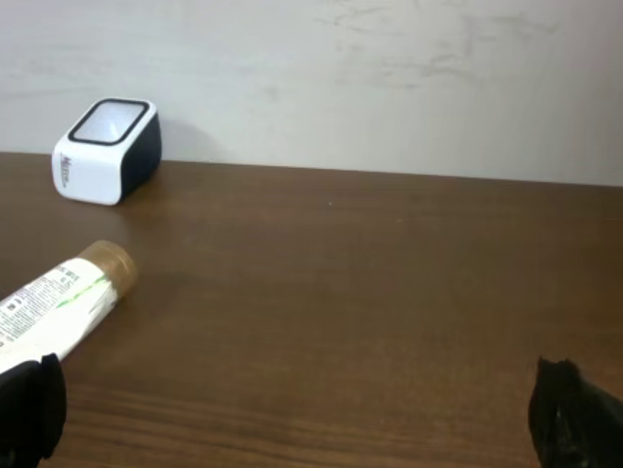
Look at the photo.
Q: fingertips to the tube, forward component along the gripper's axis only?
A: Around 0.176 meters to go.
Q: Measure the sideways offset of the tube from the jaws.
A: About 0.163 meters to the left, I think.
